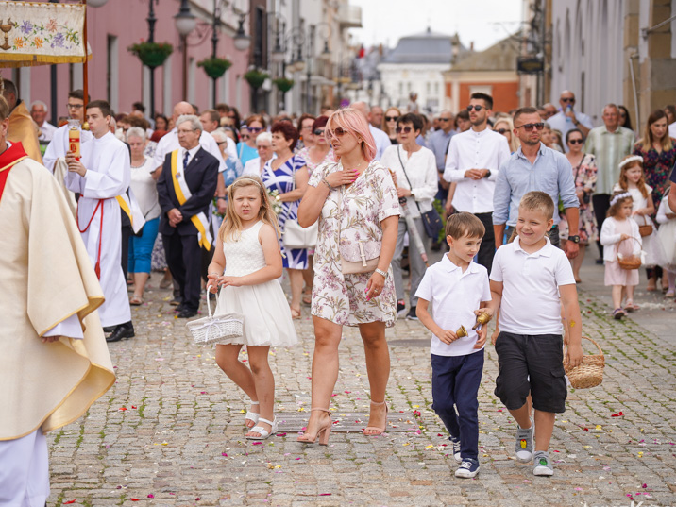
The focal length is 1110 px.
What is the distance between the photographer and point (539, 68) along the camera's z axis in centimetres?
3787

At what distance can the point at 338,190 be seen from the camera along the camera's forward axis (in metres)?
6.46

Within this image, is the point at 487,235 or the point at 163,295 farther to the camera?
the point at 163,295

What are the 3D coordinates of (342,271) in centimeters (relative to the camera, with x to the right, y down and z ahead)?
(2, 10, 640)

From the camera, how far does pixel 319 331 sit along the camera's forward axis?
640cm

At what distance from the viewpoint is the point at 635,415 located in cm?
712

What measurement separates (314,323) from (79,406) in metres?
1.62

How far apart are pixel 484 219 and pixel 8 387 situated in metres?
6.62

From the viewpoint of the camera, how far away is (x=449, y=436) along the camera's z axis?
6324mm

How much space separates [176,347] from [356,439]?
3361 millimetres

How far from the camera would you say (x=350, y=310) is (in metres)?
6.47

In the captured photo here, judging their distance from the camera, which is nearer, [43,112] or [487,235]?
[487,235]

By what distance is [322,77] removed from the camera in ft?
200

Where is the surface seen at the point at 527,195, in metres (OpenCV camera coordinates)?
(1.00, -0.30, 5.86)

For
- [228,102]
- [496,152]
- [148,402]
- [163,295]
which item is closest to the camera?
[148,402]

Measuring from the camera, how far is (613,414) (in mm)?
7147

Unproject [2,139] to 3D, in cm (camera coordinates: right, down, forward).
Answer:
(-154, -52, 507)

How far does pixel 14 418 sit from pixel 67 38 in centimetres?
417

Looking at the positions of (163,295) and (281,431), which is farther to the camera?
(163,295)

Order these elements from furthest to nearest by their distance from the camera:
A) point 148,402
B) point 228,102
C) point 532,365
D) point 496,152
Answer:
point 228,102 > point 496,152 > point 148,402 > point 532,365

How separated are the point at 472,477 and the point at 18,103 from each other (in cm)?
441

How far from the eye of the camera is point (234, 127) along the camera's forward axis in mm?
17116

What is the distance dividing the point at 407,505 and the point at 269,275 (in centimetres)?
182
